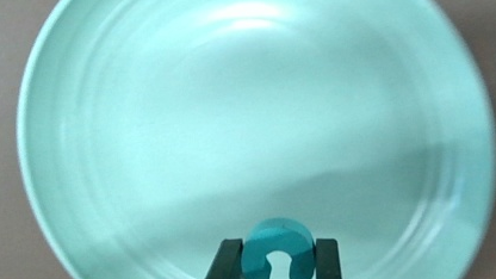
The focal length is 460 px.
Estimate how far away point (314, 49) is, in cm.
19.2
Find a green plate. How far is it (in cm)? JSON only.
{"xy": [218, 86], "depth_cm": 20.0}
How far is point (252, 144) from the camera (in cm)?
20.4
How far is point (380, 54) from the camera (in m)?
0.19
